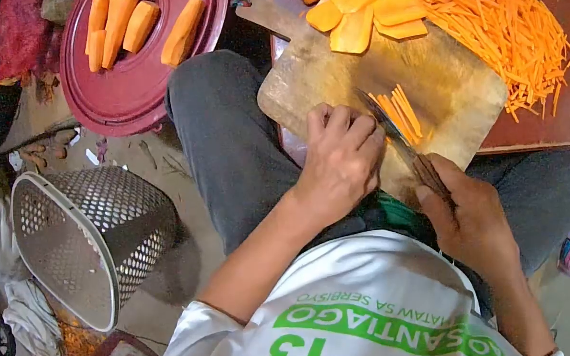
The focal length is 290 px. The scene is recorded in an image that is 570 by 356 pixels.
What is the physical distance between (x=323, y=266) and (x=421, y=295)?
4.71 inches

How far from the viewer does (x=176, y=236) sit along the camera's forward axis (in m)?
0.881

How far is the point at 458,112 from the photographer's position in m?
0.336

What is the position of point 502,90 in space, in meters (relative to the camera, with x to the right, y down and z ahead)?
(0.300, -0.129, 0.316)

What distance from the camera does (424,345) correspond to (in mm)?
203

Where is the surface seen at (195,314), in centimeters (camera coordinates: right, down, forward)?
(-11.6, 16.0, 31.7)

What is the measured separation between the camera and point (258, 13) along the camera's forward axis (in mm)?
358

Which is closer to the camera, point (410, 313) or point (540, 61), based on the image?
point (410, 313)

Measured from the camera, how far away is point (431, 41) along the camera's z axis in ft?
1.066

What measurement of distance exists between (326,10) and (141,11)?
1.164ft

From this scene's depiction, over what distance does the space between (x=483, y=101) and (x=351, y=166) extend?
0.743 ft

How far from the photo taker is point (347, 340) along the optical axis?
0.675ft

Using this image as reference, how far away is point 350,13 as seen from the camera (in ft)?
1.077

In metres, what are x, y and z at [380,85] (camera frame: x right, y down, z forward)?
(0.119, -0.120, 0.348)

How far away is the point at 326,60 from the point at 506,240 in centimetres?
30.7

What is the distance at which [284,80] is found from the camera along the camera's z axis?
36.8cm

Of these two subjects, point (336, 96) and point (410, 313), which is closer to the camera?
point (410, 313)

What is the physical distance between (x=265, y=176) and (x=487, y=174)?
34.6cm

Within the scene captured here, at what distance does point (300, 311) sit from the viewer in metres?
0.252

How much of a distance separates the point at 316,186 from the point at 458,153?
0.669 feet
